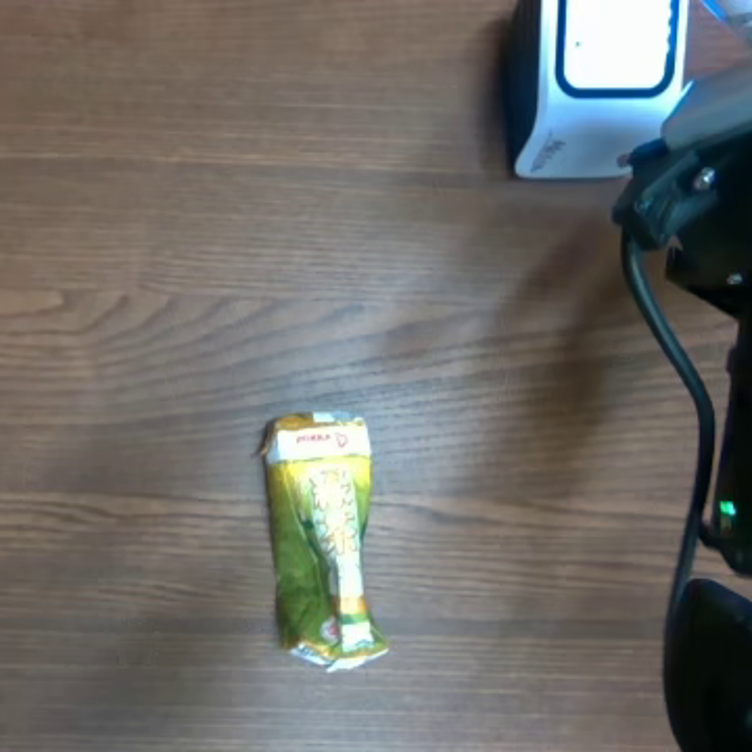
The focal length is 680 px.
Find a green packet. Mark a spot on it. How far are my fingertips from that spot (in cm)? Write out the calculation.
Where the fingertips would meet: at (296, 618), depth ≈ 9.5 cm
Green packet: at (320, 456), depth ≈ 37.1 cm
Ahead = object depth - fingertip depth = 37.1 - 9.5 = 27.6 cm
Right of the fingertips ≈ 1.1 cm
Down from the fingertips ≈ 0.9 cm
Distance = √(ahead² + right² + down²) = √(27.6² + 1.1² + 0.9²) = 27.6 cm
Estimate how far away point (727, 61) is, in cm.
47.4
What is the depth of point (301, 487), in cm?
36.6
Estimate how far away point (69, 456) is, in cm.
40.3
